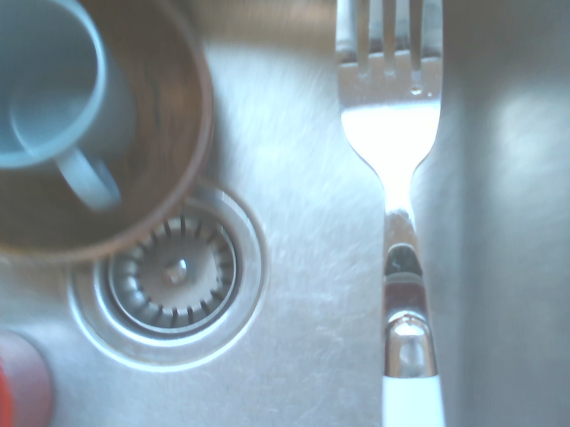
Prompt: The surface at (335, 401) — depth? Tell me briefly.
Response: Maybe 331mm.

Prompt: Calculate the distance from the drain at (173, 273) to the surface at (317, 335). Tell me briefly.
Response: Straight line: 99mm.

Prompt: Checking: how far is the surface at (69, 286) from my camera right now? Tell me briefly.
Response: Maybe 349mm.

